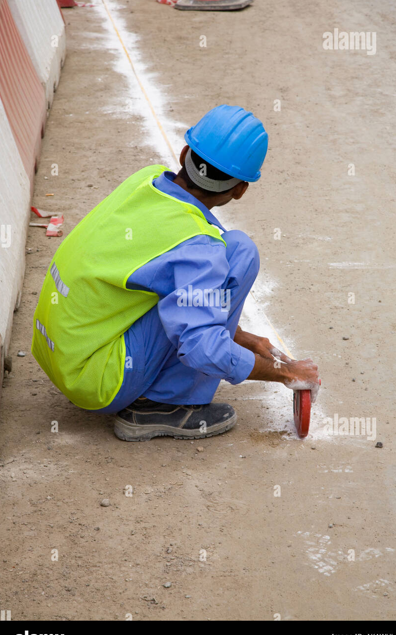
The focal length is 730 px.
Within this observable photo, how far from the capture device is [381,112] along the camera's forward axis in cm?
702

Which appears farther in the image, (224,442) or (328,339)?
(328,339)

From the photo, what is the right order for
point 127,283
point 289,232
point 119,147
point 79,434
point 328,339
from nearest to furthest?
1. point 127,283
2. point 79,434
3. point 328,339
4. point 289,232
5. point 119,147

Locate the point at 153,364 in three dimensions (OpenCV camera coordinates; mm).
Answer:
(-185, 195, 3014)

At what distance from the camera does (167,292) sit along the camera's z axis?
277cm

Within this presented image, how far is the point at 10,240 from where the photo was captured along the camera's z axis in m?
4.19

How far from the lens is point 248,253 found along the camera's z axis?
3.02 m

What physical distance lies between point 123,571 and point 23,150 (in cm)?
357

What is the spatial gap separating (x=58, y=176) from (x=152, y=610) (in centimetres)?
424

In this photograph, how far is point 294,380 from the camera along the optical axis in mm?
3124

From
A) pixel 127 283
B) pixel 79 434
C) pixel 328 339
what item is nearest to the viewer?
pixel 127 283

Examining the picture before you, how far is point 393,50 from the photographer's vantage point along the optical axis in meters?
8.52

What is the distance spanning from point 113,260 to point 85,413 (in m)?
0.96

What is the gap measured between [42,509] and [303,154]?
14.2 feet

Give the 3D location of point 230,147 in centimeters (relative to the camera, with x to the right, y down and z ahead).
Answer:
(12, -65, 280)

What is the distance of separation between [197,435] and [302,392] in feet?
1.65

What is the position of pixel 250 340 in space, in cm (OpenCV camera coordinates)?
(24, 11, 334)

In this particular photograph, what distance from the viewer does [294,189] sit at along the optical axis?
5746 millimetres

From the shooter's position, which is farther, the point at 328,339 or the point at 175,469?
the point at 328,339

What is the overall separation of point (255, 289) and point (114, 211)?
1.80 metres

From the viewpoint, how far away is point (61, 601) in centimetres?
241

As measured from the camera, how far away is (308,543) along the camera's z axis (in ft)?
8.82

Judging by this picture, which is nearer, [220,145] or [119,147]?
[220,145]
